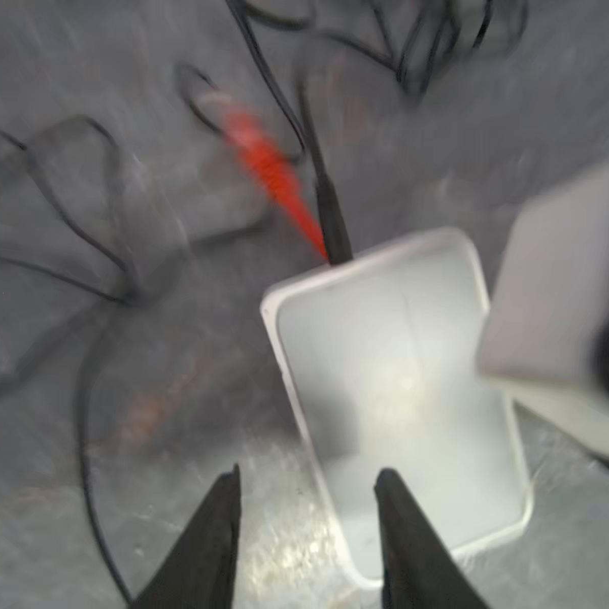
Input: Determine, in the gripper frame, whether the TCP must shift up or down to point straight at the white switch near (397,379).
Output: up
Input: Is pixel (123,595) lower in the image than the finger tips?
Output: yes
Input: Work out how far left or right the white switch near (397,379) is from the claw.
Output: 3.0 cm right
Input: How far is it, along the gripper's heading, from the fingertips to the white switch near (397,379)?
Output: 2.0 cm
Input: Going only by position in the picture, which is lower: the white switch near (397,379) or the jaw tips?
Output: the jaw tips
